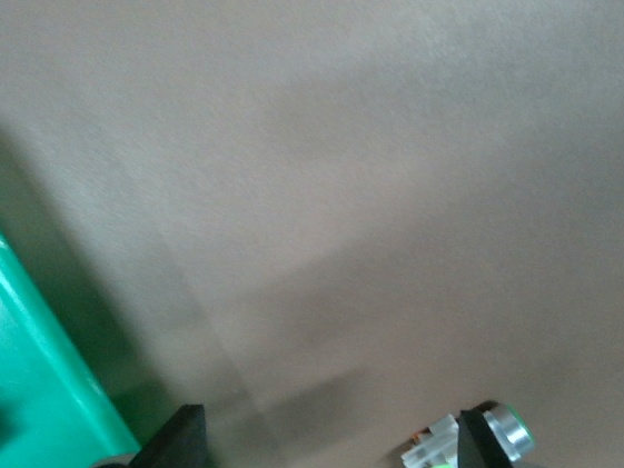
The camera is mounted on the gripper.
- Can you tell how far the shallow green plastic tray @ (60, 422) is from the camera?
- 7.7 inches
- Do we move right or left to line up with the shallow green plastic tray @ (60, 422)?
- left
